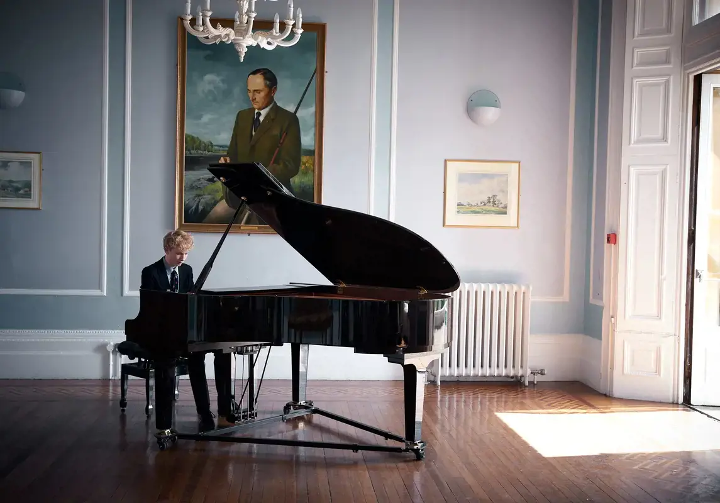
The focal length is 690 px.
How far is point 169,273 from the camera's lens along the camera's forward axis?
14.2 ft

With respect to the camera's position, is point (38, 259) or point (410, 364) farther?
point (38, 259)

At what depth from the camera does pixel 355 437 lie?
4.02 m

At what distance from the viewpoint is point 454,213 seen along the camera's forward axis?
18.8 feet

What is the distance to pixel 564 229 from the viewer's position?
5.86 metres

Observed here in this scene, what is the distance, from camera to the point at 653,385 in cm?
523

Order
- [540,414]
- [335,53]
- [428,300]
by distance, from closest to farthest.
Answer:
1. [428,300]
2. [540,414]
3. [335,53]

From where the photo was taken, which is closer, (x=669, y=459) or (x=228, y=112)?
(x=669, y=459)

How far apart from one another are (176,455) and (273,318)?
3.00 ft

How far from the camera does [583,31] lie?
5.78 m

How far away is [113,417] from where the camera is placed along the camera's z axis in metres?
4.38

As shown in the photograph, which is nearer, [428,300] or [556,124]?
[428,300]

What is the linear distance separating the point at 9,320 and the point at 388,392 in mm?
3056

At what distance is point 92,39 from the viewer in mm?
5457

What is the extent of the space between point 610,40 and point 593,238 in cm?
159

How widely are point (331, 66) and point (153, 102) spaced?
1456 millimetres

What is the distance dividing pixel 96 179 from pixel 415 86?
2.70 meters

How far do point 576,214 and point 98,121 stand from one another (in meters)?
4.02

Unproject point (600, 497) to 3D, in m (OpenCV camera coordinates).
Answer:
(1.11, 1.14, 3.17)

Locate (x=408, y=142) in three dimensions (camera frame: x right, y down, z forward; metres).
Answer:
(0.40, -0.91, 5.72)

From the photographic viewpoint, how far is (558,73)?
5.80 m

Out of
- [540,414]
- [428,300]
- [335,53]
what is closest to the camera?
[428,300]

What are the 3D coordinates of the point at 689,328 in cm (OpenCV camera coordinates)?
(247, 58, 514)
